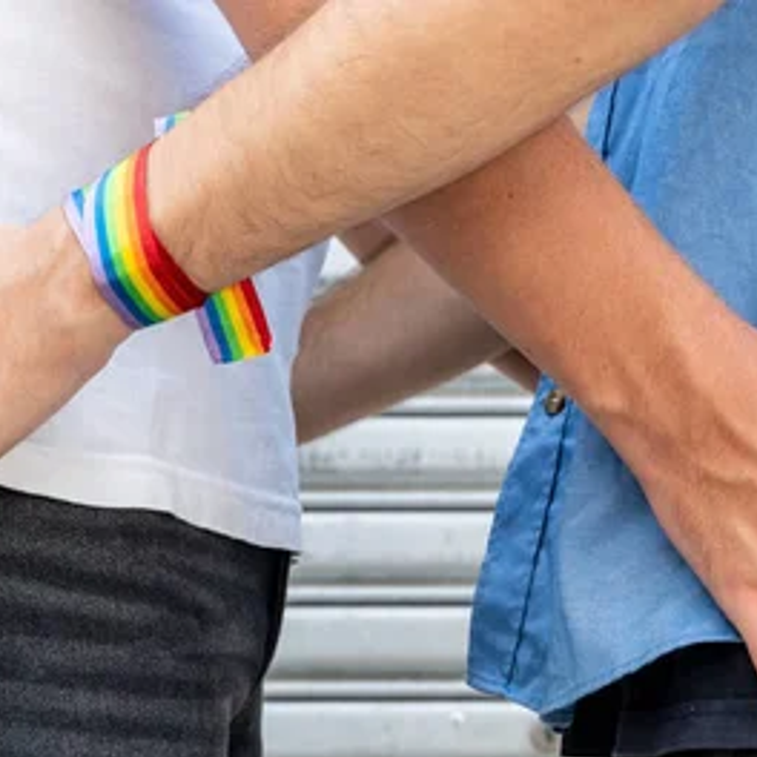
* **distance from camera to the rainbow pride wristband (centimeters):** 109
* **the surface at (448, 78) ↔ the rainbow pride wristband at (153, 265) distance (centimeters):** 13
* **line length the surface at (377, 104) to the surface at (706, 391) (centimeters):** 16
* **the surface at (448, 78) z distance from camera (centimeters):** 105
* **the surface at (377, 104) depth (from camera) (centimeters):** 106
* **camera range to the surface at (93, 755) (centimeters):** 112
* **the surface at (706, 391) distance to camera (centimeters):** 111
